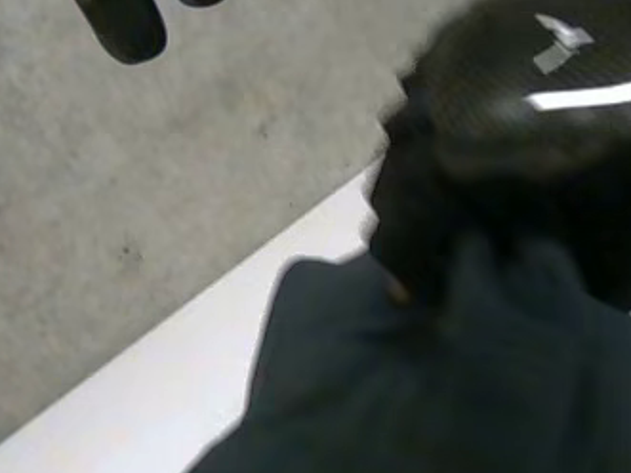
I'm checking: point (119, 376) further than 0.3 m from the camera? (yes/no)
yes
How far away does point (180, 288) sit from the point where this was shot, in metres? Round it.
0.78
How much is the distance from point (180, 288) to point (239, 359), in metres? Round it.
0.22
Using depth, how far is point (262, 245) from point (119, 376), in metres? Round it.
0.22
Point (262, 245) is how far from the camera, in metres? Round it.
0.84
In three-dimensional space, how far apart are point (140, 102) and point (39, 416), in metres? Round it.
0.30
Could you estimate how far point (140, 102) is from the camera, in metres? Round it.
0.76
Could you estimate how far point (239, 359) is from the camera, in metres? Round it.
0.58
